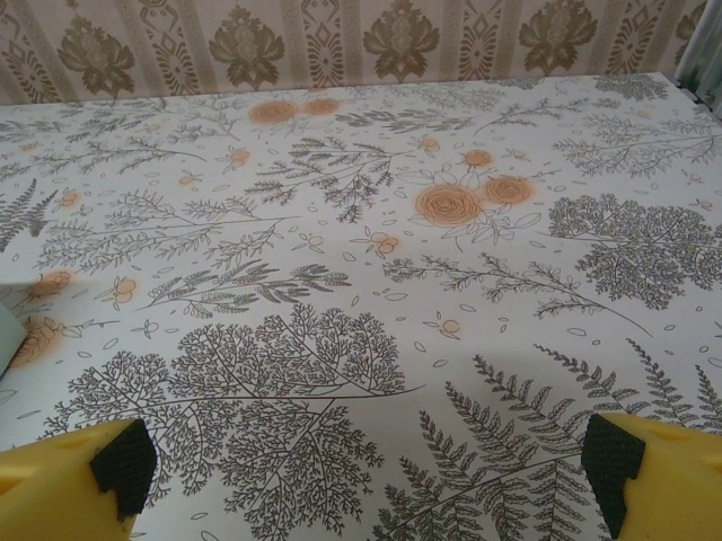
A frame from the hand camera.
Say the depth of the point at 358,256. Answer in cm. 24.8
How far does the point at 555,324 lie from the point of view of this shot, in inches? 8.3
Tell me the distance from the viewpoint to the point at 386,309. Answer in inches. 8.7
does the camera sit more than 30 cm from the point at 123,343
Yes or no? no
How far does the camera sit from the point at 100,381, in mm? 201
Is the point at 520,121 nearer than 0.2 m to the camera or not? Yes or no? no
